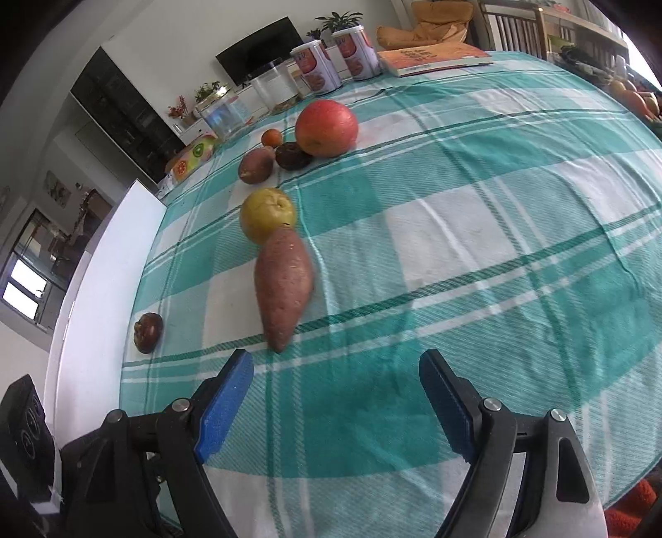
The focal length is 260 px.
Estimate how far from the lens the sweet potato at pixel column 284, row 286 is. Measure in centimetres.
approx. 15.2 cm
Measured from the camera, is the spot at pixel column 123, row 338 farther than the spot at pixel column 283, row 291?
yes
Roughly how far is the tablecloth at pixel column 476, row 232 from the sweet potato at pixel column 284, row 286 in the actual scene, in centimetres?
approx. 13.0 cm
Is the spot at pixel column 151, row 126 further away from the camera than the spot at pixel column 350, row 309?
yes
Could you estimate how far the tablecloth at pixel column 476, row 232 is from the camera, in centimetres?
approx. 14.9 cm
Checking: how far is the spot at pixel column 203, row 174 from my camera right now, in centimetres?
approx. 43.4 cm
